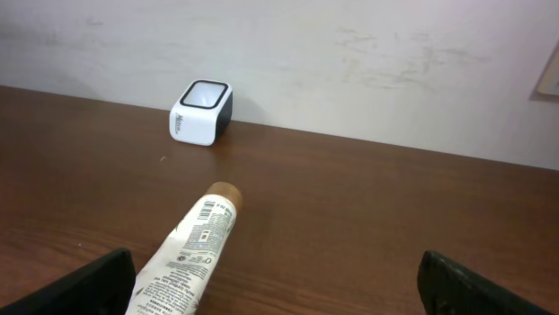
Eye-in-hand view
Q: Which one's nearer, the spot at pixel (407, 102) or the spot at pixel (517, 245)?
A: The spot at pixel (517, 245)
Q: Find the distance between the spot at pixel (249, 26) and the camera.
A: Approx. 55.9 cm
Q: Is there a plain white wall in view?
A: Yes
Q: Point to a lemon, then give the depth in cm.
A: No lemon visible
